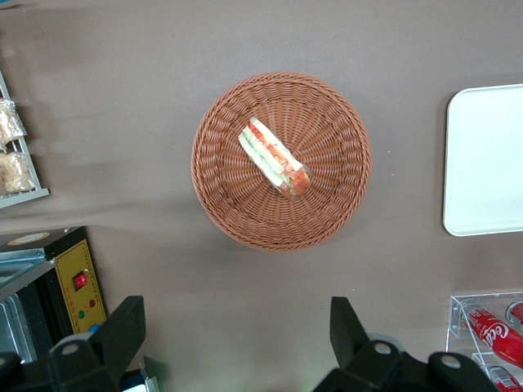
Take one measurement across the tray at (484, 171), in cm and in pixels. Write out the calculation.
True size ≈ 26.5 cm
Opposite edges: (483, 87), (483, 233)
Size in the image = 233 − 87 = 146 px
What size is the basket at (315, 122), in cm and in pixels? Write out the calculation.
True size ≈ 28.6 cm
Opposite edges: (266, 249), (295, 73)
Size in the image = √((295 − 266)² + (249 − 73)²) = 178 px
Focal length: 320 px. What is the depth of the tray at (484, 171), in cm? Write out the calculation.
Depth = focal length × true size / size in the image = 320 × 26.5 / 146 = 58.1 cm
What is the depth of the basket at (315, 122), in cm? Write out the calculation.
Depth = focal length × true size / size in the image = 320 × 28.6 / 178 = 51.4 cm
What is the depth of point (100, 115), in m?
0.55
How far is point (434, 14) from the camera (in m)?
0.52
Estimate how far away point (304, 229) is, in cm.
56.0
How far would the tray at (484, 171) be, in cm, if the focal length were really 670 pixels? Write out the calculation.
Depth = focal length × true size / size in the image = 670 × 26.5 / 146 = 121.6 cm
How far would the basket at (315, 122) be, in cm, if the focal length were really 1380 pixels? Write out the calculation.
Depth = focal length × true size / size in the image = 1380 × 28.6 / 178 = 221.7 cm
